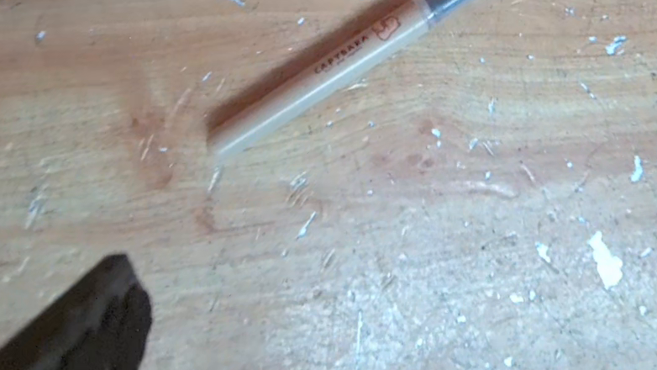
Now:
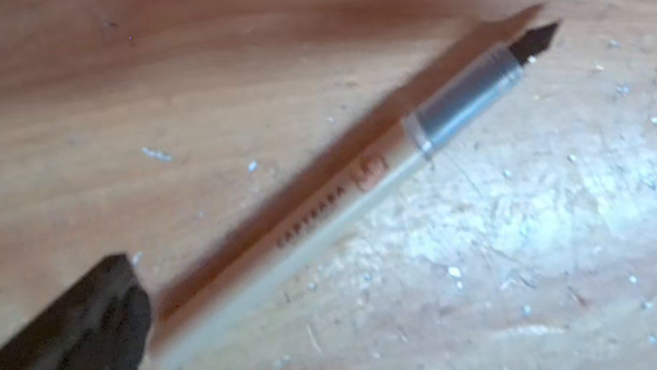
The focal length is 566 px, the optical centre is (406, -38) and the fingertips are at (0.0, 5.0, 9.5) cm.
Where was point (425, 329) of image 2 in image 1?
[408, 177]
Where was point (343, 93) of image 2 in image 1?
out of view
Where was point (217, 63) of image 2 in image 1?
out of view
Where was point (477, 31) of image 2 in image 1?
out of view
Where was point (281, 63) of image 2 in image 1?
out of view
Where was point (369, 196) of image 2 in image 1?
[386, 45]
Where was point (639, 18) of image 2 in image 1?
out of view
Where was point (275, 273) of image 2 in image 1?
[310, 96]
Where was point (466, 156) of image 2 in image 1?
[453, 41]
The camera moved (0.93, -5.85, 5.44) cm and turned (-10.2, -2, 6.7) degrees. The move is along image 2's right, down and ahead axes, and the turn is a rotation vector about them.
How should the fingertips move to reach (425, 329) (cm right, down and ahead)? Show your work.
Same point in image 1: (408, 177)
Lens distortion: small
Corrected for the turn = (408, 177) rotated by (10.2, 2, -6.7) degrees = (445, 66)
Shift in y = 66 - 329 = -263 px
Pixels from centre = 66 - (-38) = 104 px
Depth = (focal length · move down - pixels from centre · move ahead) / shift = (566 · (-5.85) - 104 · 5.44) / (-263) = (-3311.1 - 565.76) / (-263) = -3876.86 / (-263) = 14.7 cm
Right of the camera ≈ 0.5 cm
Down from the camera ≈ 8.9 cm
From the fingertips = (right, down, depth) - fingertips = (0.5, 8.9, 14.7) - (0.0, 5.0, 9.5) = (0.5, 3.9, 5.2) cm
Would the fingertips close on that exact spot? no
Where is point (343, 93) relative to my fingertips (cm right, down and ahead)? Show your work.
Same point in image 1: out of view, so can't triangulate
Depth by eye ≈ 13.8 cm
Right of the camera ≈ -1.6 cm
Down from the camera ≈ 3.0 cm
From the fingertips = (right, down, depth) - fingertips = (-1.6, 3.0, 13.8) - (0.0, 5.0, 9.5) = (-1.6, -2.0, 4.3) cm
Would the fingertips close on that exact spot? no
